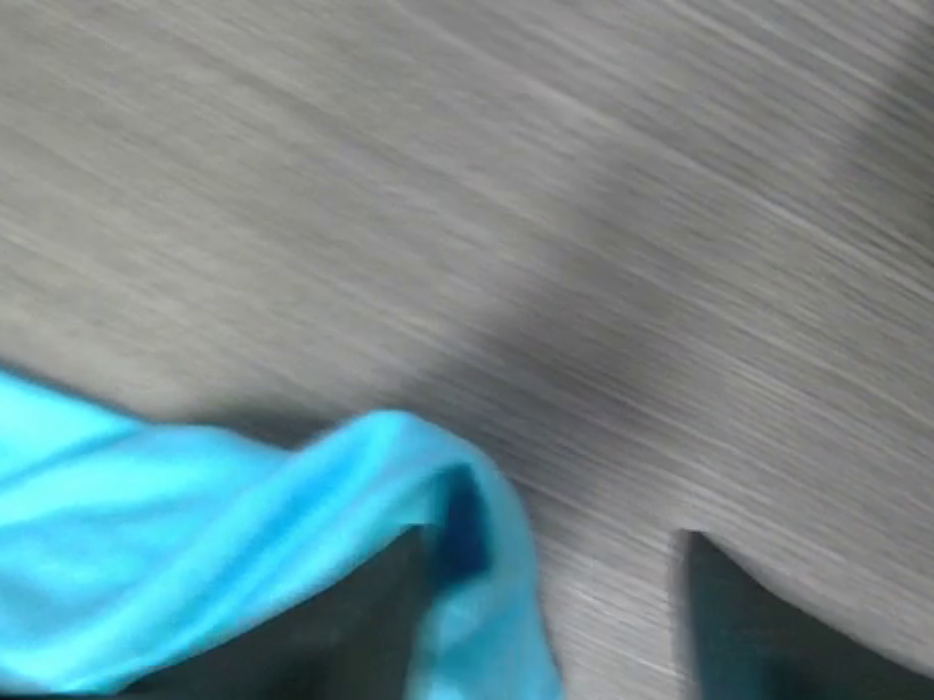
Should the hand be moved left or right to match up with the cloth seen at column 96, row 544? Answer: Left!
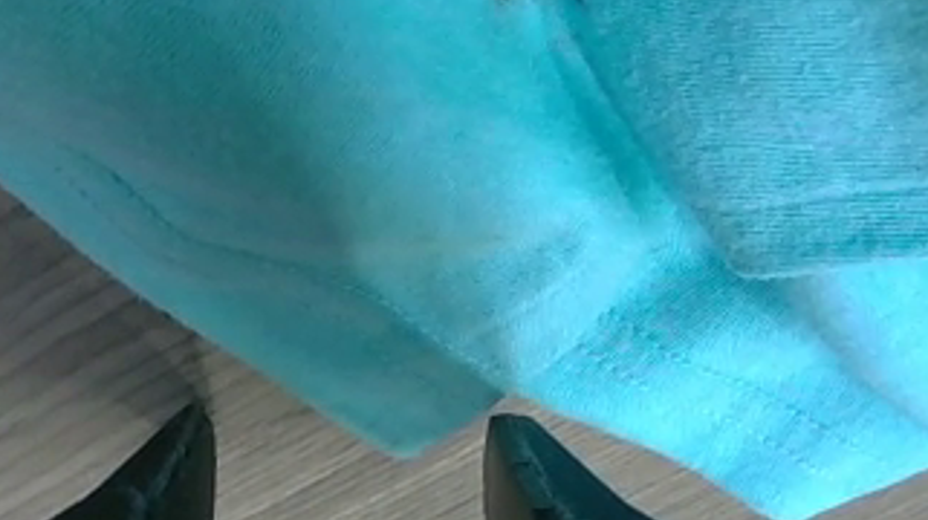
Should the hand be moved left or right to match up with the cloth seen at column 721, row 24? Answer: Right!
